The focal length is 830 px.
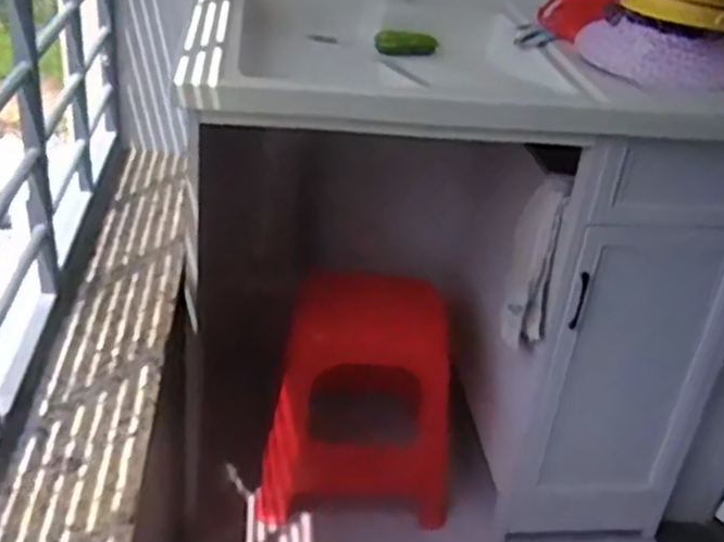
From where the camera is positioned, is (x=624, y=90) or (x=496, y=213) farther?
(x=496, y=213)

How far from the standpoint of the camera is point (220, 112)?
1184 mm

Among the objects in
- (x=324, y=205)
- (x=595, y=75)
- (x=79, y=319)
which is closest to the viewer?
(x=79, y=319)

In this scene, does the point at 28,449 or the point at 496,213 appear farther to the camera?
the point at 496,213

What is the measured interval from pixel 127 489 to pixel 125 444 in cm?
7.5

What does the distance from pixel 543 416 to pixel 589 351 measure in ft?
0.578

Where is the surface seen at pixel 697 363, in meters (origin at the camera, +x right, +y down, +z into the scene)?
(0.611, 0.168, 1.525)

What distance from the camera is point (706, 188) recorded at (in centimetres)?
130.7

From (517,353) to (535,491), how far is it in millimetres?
322

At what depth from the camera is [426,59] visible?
1609mm

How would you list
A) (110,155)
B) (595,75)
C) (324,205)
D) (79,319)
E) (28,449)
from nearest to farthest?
(28,449), (79,319), (595,75), (110,155), (324,205)

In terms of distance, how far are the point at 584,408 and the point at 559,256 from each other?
321mm

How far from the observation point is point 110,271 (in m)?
1.340

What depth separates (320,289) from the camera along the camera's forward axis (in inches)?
62.61

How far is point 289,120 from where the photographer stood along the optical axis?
120.4cm

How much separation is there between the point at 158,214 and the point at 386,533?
2.634 ft

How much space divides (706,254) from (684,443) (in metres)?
0.414

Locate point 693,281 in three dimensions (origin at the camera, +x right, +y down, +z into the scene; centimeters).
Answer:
(56.7, 1.8, 143.0)

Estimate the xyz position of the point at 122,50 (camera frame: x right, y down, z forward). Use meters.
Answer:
(-0.456, -0.419, 1.560)

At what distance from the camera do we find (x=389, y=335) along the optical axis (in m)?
1.628

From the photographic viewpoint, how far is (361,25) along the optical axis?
168.0 centimetres

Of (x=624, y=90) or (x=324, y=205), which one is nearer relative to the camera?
(x=624, y=90)

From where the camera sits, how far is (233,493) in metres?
1.779
